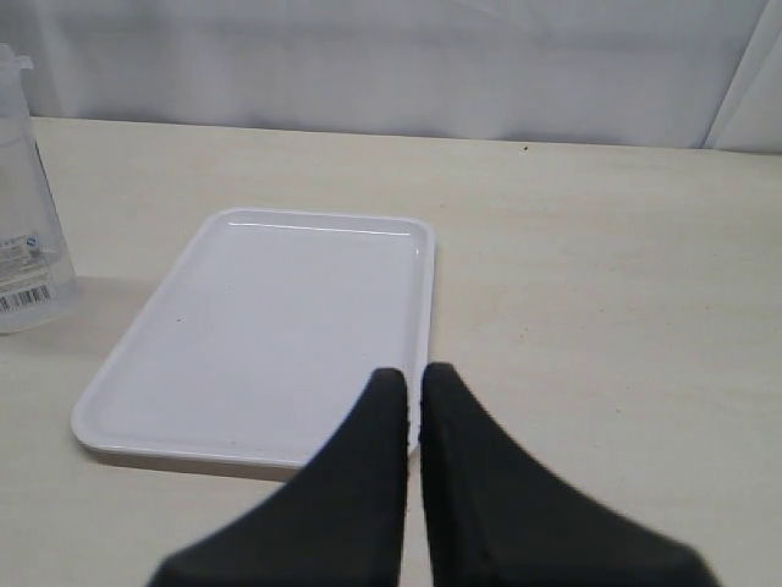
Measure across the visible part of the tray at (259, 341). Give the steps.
Physical size ≈ 20.5 cm
Edge pixels: (131, 327), (427, 348)
Size in pixels = √((427 − 131)² + (348 − 327)²) = 297 px
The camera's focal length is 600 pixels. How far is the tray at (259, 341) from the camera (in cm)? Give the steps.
Depth = focal length × physical size ÷ size in pixels = 600 × 20.5 ÷ 297 = 41.4 cm
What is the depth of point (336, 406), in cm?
37.2
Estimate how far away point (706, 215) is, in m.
0.593
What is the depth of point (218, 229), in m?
0.538
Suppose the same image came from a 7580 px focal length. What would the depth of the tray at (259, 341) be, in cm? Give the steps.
Depth = focal length × physical size ÷ size in pixels = 7580 × 20.5 ÷ 297 = 523.2 cm
